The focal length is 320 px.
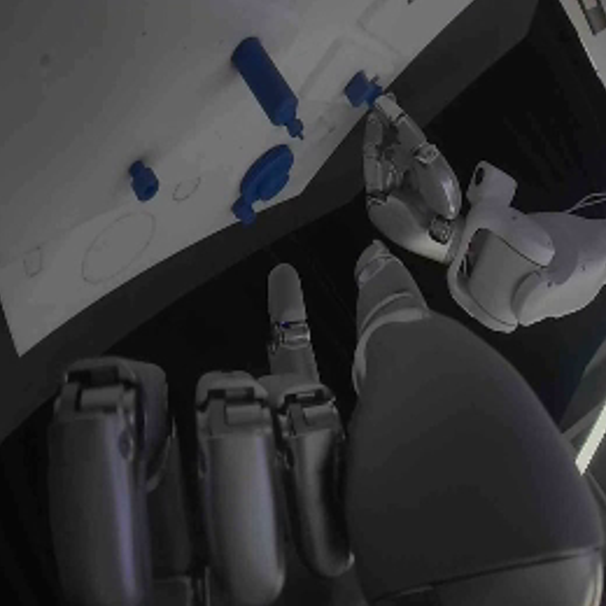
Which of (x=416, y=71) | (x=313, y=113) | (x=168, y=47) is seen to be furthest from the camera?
(x=416, y=71)

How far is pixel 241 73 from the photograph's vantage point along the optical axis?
0.144m

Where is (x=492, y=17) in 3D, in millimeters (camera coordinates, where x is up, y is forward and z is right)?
(344, 332, 251)

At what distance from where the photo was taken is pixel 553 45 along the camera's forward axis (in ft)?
3.435

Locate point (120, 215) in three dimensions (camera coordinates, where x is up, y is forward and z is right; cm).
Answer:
(4.8, 19.2, -12.3)

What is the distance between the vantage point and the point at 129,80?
0.108 m

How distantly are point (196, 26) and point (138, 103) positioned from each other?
36mm

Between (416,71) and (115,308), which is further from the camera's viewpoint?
(416,71)

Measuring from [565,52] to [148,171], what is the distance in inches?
74.82

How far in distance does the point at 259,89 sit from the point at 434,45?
306 millimetres

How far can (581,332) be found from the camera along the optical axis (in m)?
0.980

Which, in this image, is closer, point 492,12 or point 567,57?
point 492,12

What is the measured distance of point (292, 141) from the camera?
0.304 m

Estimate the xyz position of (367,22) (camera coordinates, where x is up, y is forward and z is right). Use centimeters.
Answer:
(16.9, 19.8, 3.9)

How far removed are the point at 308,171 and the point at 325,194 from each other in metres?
0.189

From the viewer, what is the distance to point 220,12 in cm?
11.4

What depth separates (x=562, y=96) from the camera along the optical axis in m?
1.047

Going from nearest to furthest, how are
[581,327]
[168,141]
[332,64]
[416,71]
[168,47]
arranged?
[168,47], [168,141], [332,64], [416,71], [581,327]

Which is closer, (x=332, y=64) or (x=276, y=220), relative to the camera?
(x=332, y=64)

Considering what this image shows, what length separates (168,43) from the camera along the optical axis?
0.109 meters

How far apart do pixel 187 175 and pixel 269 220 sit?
272mm

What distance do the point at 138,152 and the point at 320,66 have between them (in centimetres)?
14.6

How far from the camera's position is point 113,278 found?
0.798 feet
